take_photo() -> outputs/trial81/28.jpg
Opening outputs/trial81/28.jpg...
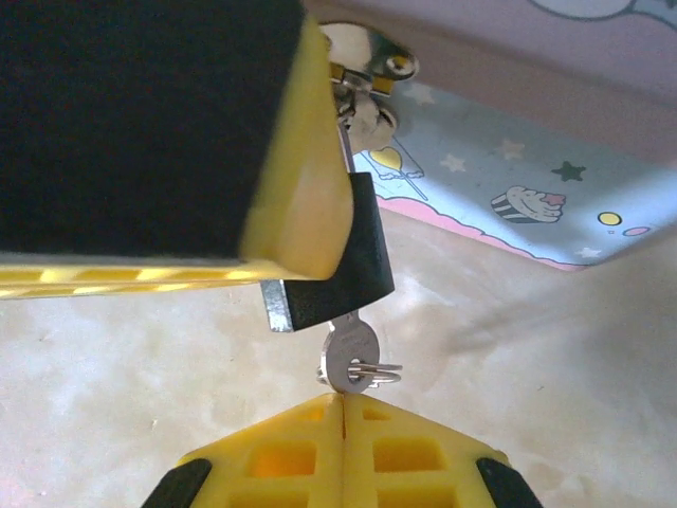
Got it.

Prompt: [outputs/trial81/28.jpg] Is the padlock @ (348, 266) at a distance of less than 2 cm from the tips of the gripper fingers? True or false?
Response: false

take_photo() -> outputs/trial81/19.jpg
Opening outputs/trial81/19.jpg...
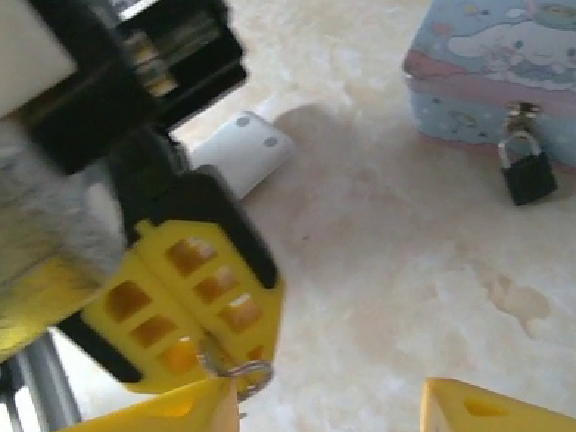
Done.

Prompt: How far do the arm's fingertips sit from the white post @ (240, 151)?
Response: 37.4 cm

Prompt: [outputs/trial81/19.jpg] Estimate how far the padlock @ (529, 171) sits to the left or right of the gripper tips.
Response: 13.6 cm to the right

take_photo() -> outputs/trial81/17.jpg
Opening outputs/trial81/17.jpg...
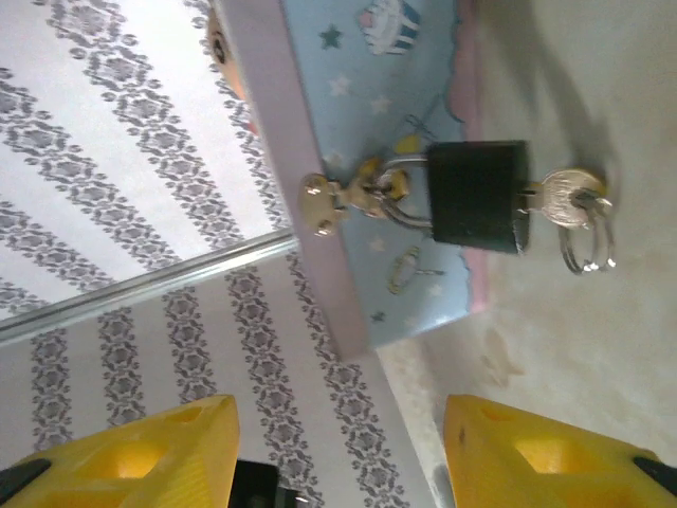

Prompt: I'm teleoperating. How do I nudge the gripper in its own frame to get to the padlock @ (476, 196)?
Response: 3.7 cm to the right, 3.7 cm up, 4.3 cm forward

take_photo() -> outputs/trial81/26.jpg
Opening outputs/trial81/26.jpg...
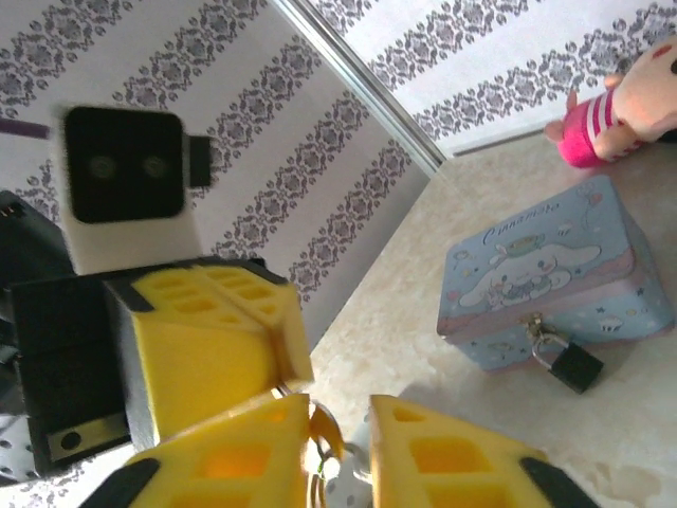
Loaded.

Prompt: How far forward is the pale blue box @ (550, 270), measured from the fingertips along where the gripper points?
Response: 23.3 cm

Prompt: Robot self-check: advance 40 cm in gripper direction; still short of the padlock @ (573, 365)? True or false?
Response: false

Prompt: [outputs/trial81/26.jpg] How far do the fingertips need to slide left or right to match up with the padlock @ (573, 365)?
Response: 18.6 cm to the right

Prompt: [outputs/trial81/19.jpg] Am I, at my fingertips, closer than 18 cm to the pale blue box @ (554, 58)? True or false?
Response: false

